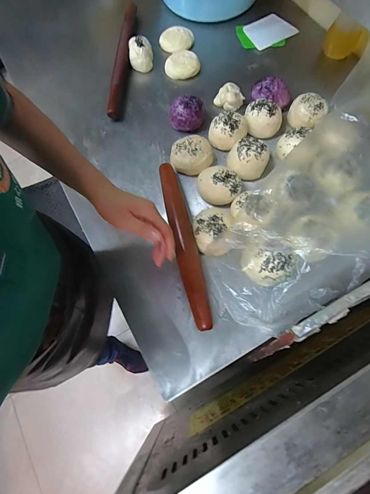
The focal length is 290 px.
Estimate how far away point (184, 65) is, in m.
0.760
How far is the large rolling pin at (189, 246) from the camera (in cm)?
56.1
